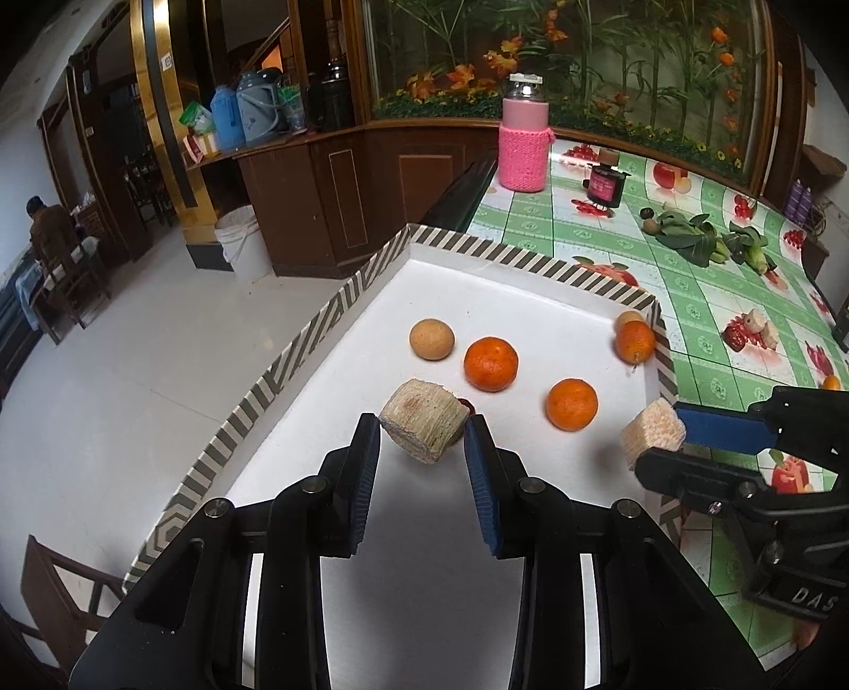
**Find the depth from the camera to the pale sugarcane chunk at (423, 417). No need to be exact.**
approx. 0.11 m

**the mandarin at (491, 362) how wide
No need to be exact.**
approx. 0.03 m

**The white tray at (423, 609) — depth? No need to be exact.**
approx. 0.11 m

